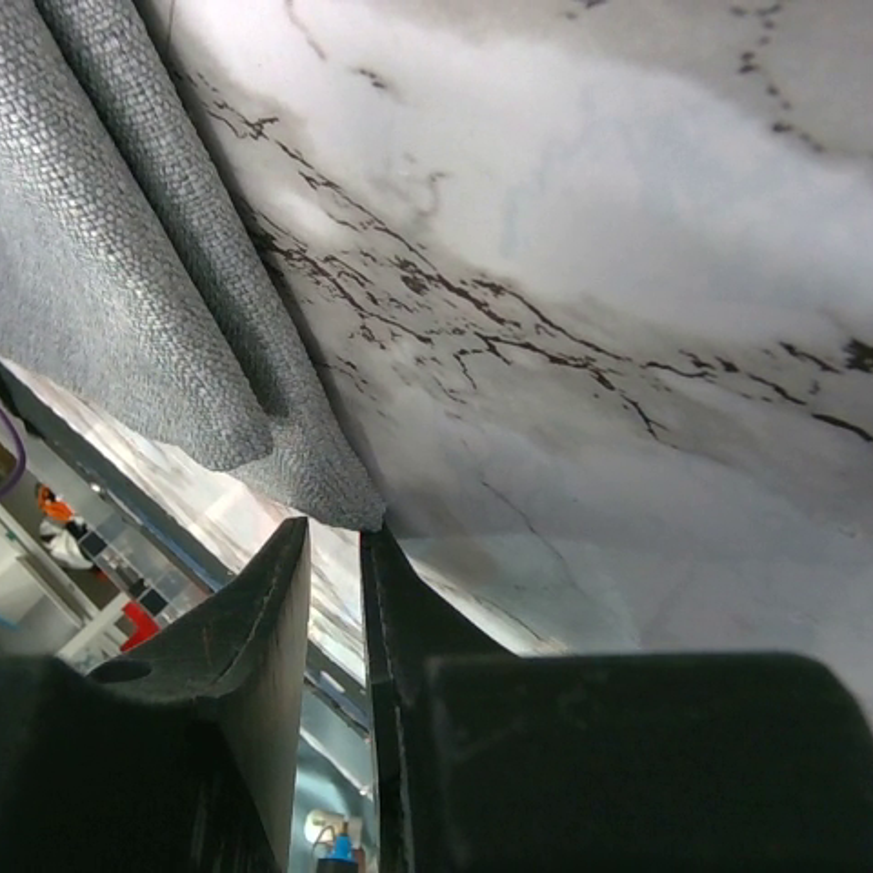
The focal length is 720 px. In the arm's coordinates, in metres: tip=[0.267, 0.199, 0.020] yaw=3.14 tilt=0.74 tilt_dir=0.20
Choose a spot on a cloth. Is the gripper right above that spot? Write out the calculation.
Cloth: pixel (24, 122)
Spot straight below the gripper: (355, 513)
Offset right in the image ~ -0.036 m
Offset up in the image ~ 0.085 m
Image right, in the arm's axes = (cos(yaw), sin(yaw)) = (cos(3.14), sin(3.14)) = (-1.000, 0.002)
Image up, in the arm's axes = (-sin(yaw), cos(yaw)) = (-0.002, -1.000)
Move = offset right * image right + offset up * image up = -0.036 * (-1.000, 0.002) + 0.085 * (-0.002, -1.000) = (0.036, -0.085) m
New position = tip + move = (0.267, 0.199) + (0.036, -0.085) = (0.303, 0.114) m
Length of the move = sqrt(0.036**2 + (-0.085)**2) = 0.092 m
Lined up (within 0.02 m)? 0.092 >= 0.02, so no
